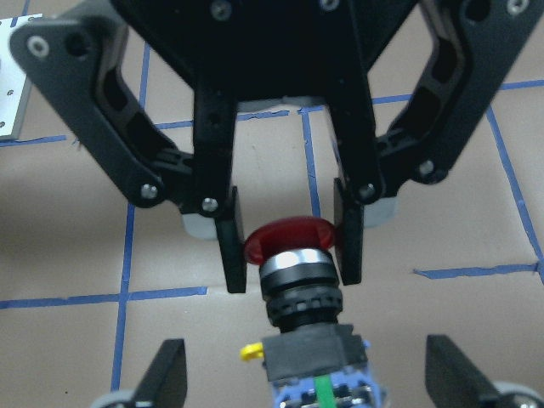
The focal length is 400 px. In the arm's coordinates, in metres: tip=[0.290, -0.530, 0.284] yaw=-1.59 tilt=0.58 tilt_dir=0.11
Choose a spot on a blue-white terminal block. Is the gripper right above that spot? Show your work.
Blue-white terminal block: pixel (319, 387)
Where the gripper would land: (302, 346)
Error right in the image ~ 0.005 m
Error up in the image ~ -0.017 m
Image right, in the arm's axes = (cos(yaw), sin(yaw)) = (cos(-1.59), sin(-1.59)) = (-0.019, -1.000)
Image up, in the arm's axes = (-sin(yaw), cos(yaw)) = (1.000, -0.019)
Move = error right * image right + error up * image up = 0.005 * (-0.019, -1.000) + (-0.017) * (1.000, -0.019) = (-0.017, -0.005) m
Goal = tip + move = (0.290, -0.530) + (-0.017, -0.005) = (0.273, -0.535) m
Length of the move = sqrt((-0.017)**2 + (-0.005)**2) = 0.018 m
Lined up (within 0.02 m)? 0.018 < 0.02, so yes
